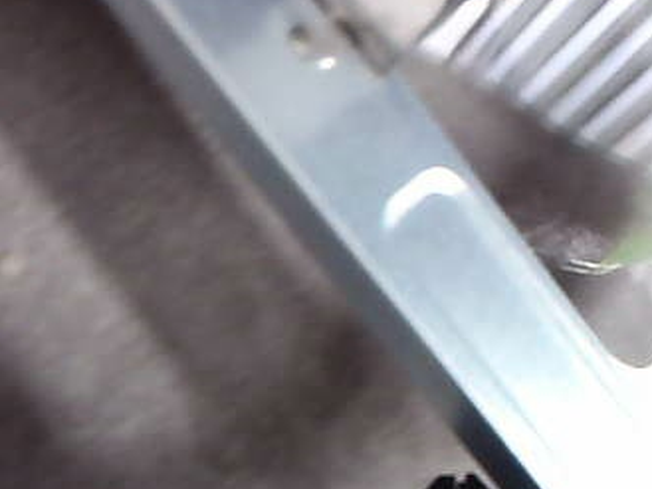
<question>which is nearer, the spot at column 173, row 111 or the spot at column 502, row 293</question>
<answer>The spot at column 502, row 293.</answer>
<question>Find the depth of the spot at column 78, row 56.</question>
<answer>15.7 cm.</answer>
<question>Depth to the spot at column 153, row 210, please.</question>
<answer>15.7 cm.</answer>
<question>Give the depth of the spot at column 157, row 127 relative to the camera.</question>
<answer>16.3 cm.</answer>
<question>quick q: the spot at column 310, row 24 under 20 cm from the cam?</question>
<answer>Yes.</answer>
